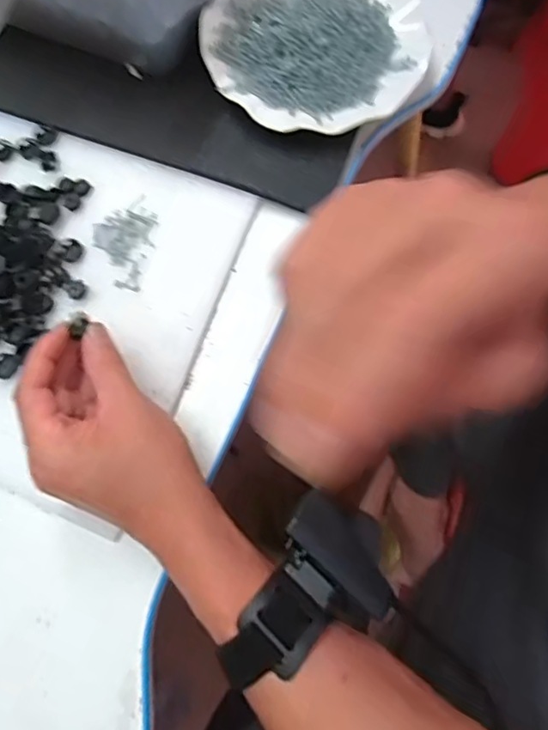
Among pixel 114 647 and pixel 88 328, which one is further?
pixel 114 647

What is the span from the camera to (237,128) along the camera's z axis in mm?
417

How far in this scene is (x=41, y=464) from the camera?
13.11 inches

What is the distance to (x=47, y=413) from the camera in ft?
1.102

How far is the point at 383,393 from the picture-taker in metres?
0.147

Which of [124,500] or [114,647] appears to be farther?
[114,647]

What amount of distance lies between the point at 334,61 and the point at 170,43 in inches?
5.21

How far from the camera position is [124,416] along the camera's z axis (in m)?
0.348

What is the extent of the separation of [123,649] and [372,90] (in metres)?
0.415

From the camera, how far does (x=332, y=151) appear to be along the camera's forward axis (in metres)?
0.414

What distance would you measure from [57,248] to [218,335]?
0.139 meters

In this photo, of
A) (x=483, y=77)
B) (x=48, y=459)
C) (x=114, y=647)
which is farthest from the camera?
(x=483, y=77)

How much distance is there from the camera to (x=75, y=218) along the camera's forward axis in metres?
0.424

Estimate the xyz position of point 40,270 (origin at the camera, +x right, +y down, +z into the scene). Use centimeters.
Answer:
(-17.2, -7.5, 41.0)

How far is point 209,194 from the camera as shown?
422 mm

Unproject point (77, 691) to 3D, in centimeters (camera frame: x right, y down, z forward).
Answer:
(-11.5, 17.7, 39.6)

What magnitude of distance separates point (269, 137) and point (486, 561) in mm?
387

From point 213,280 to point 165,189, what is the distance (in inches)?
3.32

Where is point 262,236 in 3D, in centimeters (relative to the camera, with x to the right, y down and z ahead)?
(-0.9, -10.4, 42.1)

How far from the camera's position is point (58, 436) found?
0.332 m

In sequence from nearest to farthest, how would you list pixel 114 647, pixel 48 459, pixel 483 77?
1. pixel 48 459
2. pixel 114 647
3. pixel 483 77

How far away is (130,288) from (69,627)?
211 millimetres
